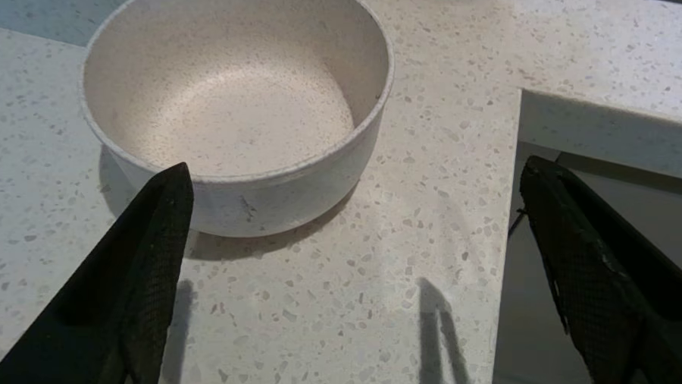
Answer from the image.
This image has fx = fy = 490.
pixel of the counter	(303, 337)
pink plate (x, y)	not found
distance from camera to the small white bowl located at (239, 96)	22.8 cm
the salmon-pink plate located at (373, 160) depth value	not in view
